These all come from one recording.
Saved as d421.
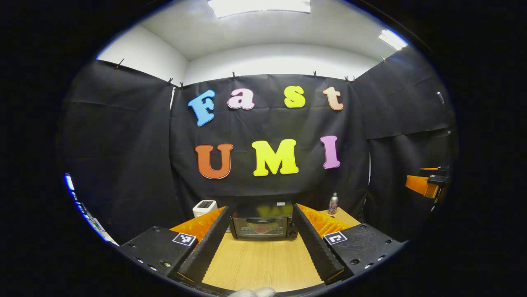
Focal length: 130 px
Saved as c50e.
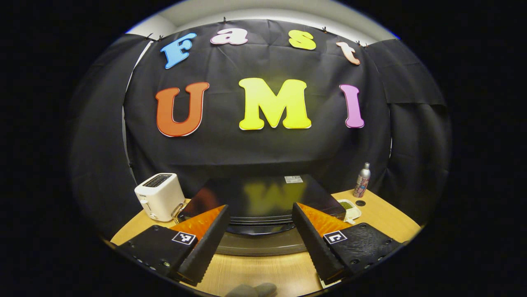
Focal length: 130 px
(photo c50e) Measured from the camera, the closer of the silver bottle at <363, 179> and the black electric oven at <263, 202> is the black electric oven.
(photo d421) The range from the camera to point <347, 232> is 6 centimetres.
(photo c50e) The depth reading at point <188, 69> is 49 centimetres.
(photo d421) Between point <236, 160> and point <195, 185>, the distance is 41 centimetres.
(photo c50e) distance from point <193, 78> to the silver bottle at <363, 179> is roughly 97 centimetres
